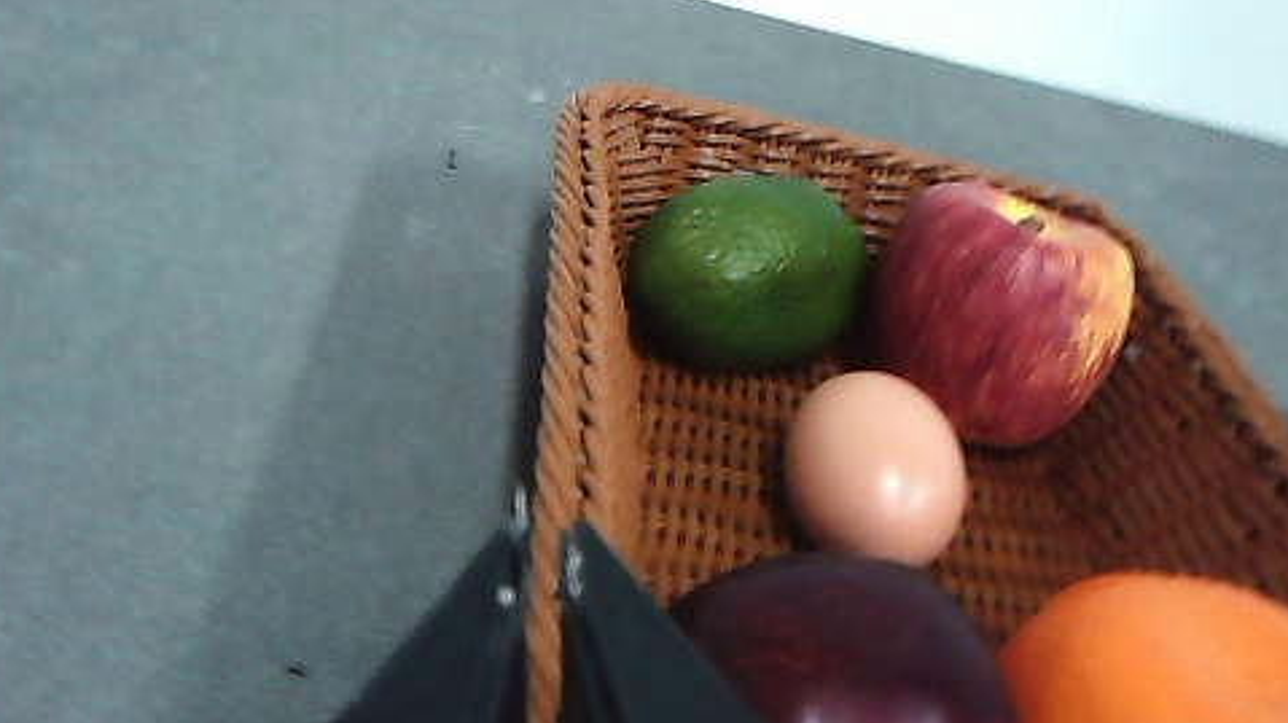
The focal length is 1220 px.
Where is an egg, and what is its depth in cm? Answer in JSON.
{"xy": [877, 469], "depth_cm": 29.2}
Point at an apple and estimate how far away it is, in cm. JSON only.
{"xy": [1001, 310], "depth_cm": 33.7}
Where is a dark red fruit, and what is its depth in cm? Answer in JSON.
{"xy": [856, 697], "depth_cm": 19.9}
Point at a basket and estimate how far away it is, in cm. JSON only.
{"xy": [590, 356], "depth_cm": 26.7}
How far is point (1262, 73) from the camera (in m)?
0.737
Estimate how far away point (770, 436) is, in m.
0.354
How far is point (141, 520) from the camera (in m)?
0.285
